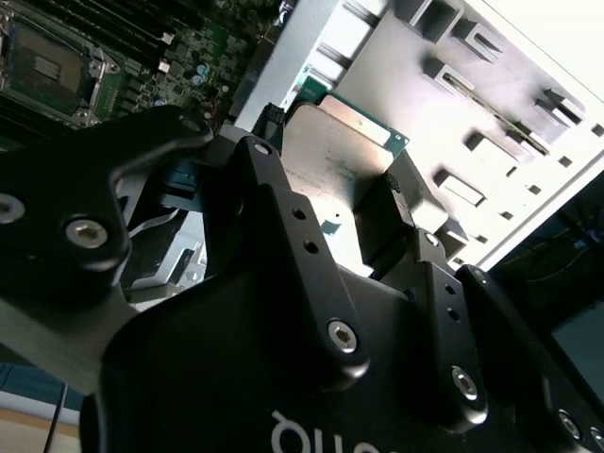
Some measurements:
<question>Is the distance from the camera to the spot at pixel (518, 156) greater than the distance to the spot at pixel (245, 53)?</question>
<answer>yes</answer>
<question>Is the distance from the camera to the spot at pixel (424, 203) greater than the distance to the spot at pixel (339, 138)?</question>
<answer>yes</answer>
<question>Is the distance from the camera to the spot at pixel (394, 116) greater than the distance to the spot at pixel (395, 205)?</question>
<answer>yes</answer>
<question>Check whether the distance from the camera to the spot at pixel (323, 215) exceeds 100 mm.</question>
<answer>yes</answer>
<question>Now find how far the spot at pixel (424, 203) is from the spot at pixel (394, 116). I need it in millimeters. Number only.</question>
<answer>140</answer>
